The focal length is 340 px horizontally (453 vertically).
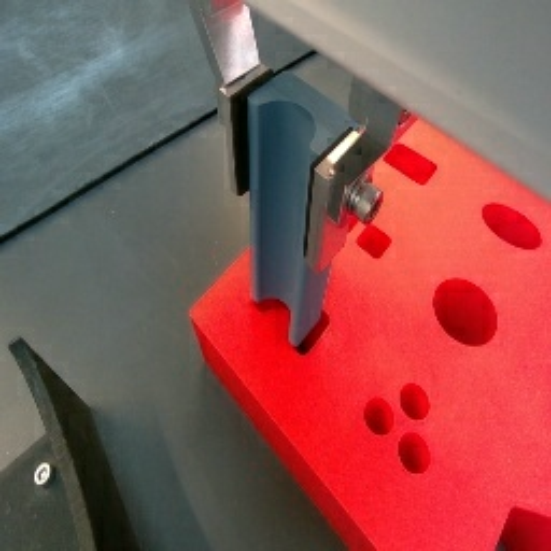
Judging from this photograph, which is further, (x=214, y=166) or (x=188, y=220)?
(x=214, y=166)

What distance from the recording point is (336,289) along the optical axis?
0.681 ft

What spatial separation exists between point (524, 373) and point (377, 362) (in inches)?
3.02

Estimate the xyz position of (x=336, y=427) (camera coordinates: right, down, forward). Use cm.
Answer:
(3.4, 5.8, 17.0)

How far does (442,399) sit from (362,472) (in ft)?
0.172

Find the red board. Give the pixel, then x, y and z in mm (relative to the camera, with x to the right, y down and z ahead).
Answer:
[410,302], at (84, 12, 201)

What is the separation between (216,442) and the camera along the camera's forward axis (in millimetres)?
218

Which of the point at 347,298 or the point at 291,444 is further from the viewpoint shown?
the point at 347,298

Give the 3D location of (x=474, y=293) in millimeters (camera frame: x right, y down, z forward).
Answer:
(127, 9, 207)

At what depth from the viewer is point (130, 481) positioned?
0.690ft

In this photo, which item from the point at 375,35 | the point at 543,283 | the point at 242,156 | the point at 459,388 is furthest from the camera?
the point at 543,283

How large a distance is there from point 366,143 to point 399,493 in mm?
121

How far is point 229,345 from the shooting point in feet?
0.637

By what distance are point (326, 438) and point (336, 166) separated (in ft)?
0.347

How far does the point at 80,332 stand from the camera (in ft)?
0.857

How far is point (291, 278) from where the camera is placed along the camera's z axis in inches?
7.16

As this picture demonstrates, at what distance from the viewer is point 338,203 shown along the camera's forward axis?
0.370 ft

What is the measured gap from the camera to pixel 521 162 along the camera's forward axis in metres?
0.059
